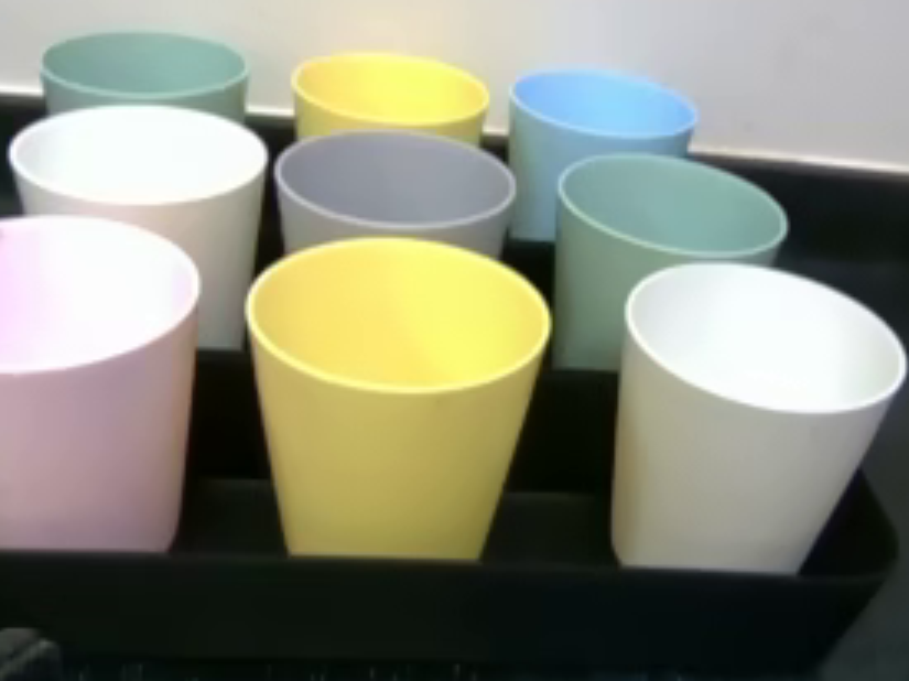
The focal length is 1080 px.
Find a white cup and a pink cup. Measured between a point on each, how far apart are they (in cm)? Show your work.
White cup: pixel (765, 365), depth ≈ 31.7 cm
Pink cup: pixel (31, 309), depth ≈ 29.0 cm
Offset in the image plane ≈ 20.5 cm
Depth offset = 31.7 - 29.0 = 2.7 cm
Straight-line distance = √(offset in the image plane² + depth offset²) = √(20.5² + 2.7²) = 20.7 cm
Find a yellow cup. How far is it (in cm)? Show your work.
Pixel: (398, 325)
Edge pixels: (399, 239), (399, 553)
Span in pixels = 553 - 239 = 314 px
Physical span ≈ 8.9 cm
Distance = focal length · physical span / span in pixels = 1080 · 8.9 / 314 = 30.6 cm
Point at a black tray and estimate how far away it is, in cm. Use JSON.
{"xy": [547, 606], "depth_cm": 28.1}
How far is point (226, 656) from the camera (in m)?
0.282
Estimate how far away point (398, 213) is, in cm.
38.3
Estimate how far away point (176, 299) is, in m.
0.282
